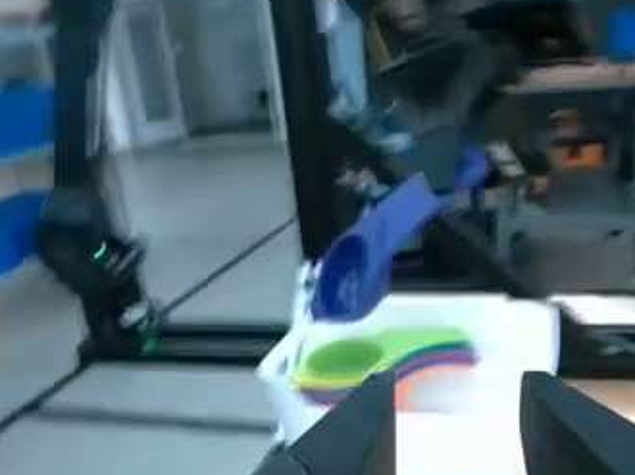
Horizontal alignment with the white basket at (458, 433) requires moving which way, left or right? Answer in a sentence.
To grasp the white basket at (458, 433), the jaws have to slide right.
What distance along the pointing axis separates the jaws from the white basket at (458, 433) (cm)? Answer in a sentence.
Depth-wise, along the approach, the white basket at (458, 433) lies in front of the fingers by 24.1 centimeters.
